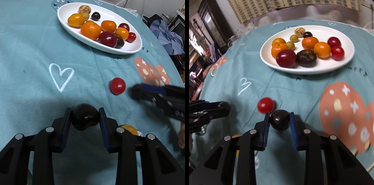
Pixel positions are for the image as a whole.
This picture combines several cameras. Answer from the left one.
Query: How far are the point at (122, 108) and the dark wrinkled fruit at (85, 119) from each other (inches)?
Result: 3.7in or so.
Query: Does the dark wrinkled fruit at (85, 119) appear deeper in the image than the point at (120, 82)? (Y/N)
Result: N
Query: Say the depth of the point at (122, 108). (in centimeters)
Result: Estimated at 17.7cm.
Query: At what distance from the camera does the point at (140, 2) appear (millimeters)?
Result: The depth is 755mm.
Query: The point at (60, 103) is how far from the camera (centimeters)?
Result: The point at (60, 103) sits about 14.5cm away.
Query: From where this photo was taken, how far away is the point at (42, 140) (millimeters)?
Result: Close to 63mm.
